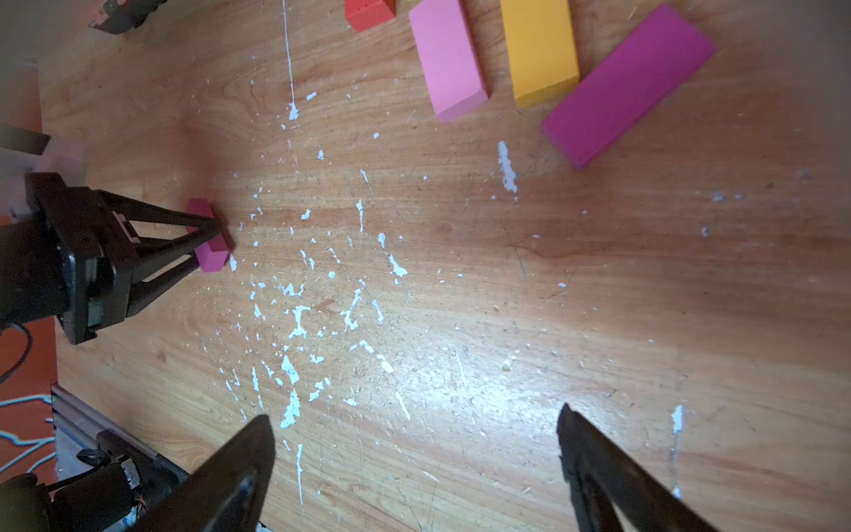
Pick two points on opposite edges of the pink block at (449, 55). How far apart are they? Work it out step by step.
Real span ≈ 3.0 cm
Endpoints: (421, 64), (474, 49)
Span in the image = √((474 - 421)² + (64 - 49)²) = 55 px
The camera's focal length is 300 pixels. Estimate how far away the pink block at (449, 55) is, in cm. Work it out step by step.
Depth = focal length · real span / span in the image = 300 · 3.0 / 55 = 16.4 cm
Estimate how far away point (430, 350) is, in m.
0.196
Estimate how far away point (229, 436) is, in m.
0.297
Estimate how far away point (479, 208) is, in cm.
17.8
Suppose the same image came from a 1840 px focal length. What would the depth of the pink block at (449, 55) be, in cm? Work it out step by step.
Depth = focal length · real span / span in the image = 1840 · 3.0 / 55 = 100.4 cm
